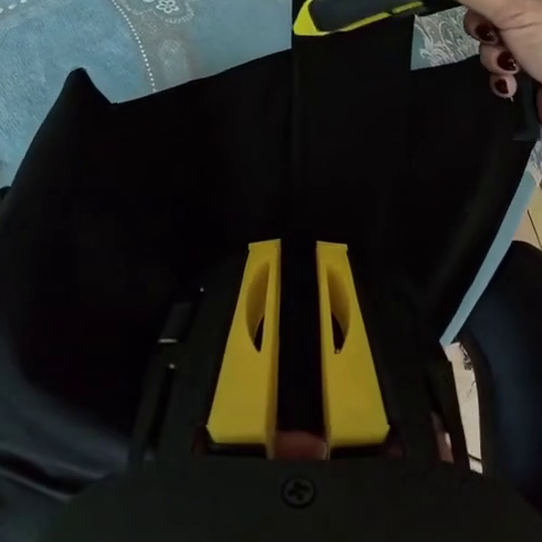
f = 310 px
Compared with the surface at x=248, y=35, is the surface at x=497, y=376 closer to the camera? -> No
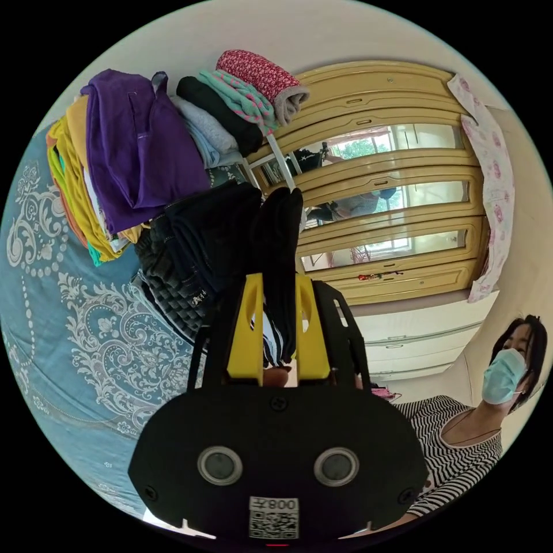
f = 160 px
Compared with the surface at x=381, y=281, is the surface at x=402, y=159 closer to the camera? -> Yes
